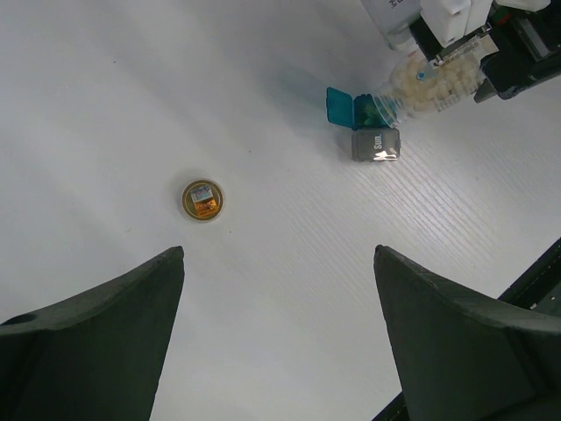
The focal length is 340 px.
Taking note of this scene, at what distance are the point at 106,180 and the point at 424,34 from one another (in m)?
0.28

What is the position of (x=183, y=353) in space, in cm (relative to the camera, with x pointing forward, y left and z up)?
(31.9, 9.4, -13.1)

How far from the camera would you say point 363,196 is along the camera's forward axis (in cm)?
32.2

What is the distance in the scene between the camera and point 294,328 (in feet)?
1.06

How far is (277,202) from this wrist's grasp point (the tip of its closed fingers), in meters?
0.17

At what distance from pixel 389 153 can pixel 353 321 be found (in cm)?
16.0

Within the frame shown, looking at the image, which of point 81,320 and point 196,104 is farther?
point 196,104

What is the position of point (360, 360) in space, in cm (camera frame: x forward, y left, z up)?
(32.9, -7.4, -14.1)

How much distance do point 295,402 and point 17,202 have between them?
12.52 inches

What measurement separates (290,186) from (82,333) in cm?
25.5

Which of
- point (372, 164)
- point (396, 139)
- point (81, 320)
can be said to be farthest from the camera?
point (372, 164)

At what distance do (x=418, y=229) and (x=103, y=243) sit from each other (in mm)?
294

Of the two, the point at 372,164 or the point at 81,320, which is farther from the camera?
the point at 372,164

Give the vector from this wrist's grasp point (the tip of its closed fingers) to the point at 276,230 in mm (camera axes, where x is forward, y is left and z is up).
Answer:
(170, 5, 2)

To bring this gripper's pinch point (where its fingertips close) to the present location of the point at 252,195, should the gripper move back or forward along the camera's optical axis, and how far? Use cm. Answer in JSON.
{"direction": "forward", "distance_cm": 16.8}

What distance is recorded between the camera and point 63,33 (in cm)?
30.4

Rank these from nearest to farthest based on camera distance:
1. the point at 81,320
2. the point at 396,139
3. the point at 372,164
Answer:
the point at 81,320 < the point at 396,139 < the point at 372,164

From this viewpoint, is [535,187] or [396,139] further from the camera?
[535,187]

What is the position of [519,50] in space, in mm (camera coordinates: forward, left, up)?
(156, -108, 75)

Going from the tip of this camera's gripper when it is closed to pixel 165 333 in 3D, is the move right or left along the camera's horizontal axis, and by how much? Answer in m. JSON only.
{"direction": "left", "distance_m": 0.042}

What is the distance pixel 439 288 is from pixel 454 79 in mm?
197

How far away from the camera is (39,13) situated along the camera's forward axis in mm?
302

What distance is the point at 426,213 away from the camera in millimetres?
326

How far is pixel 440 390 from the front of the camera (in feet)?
0.29

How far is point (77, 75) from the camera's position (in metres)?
0.31

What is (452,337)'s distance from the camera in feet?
0.27

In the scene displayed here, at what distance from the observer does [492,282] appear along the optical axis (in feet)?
1.09
